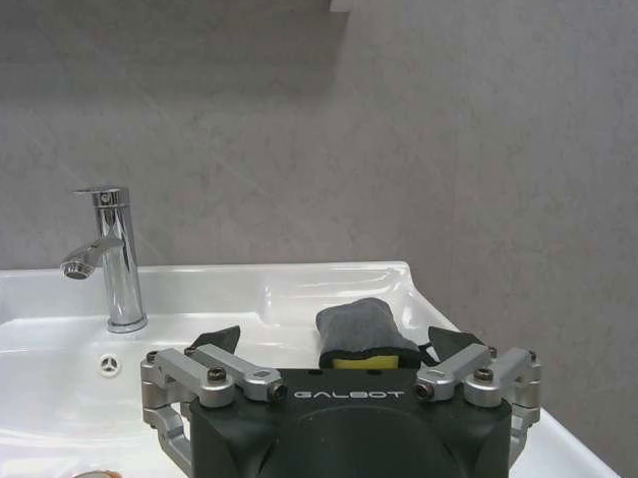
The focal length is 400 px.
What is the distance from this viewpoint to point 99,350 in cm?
47.9

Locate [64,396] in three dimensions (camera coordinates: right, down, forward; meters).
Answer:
(-0.310, 0.192, 0.471)

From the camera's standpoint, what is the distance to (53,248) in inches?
22.56

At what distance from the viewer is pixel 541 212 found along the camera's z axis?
62.7cm

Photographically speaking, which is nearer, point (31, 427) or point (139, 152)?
point (31, 427)

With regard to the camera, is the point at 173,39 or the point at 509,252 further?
the point at 509,252

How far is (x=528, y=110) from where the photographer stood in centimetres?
60.0

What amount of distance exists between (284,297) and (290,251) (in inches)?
2.95

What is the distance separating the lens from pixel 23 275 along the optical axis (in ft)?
1.820

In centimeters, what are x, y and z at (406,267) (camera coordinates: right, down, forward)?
(13.0, 4.4, 59.3)

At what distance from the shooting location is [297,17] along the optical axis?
55.1 centimetres

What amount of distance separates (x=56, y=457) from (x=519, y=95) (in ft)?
2.560

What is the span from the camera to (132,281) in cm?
51.6

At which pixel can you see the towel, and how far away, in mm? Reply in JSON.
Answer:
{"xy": [366, 333], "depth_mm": 398}

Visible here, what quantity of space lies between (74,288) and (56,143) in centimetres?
20.7

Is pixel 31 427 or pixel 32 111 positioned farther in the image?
pixel 32 111

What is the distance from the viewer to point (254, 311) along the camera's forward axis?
57.4 centimetres

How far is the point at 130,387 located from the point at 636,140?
32.16 inches
